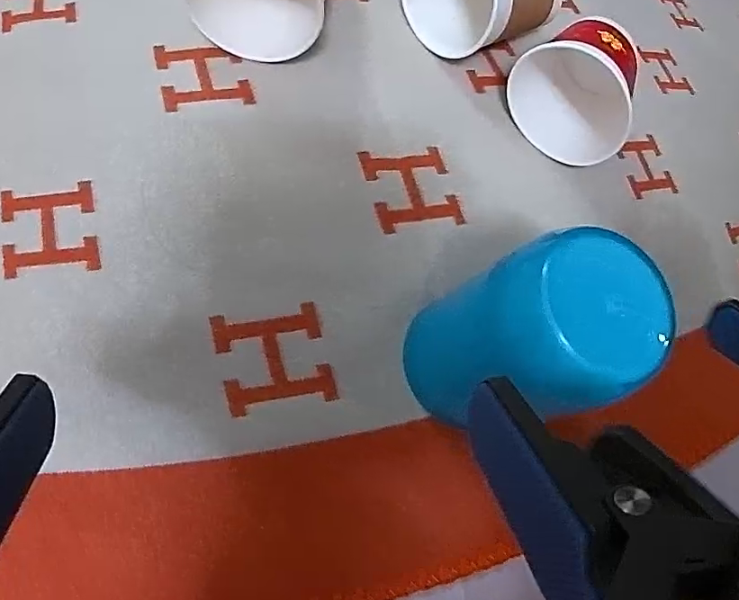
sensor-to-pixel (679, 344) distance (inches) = 12
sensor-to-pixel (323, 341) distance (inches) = 9
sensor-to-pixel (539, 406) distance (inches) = 7
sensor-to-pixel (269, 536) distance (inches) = 8
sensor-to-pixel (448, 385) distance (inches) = 8
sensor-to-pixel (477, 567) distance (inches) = 9
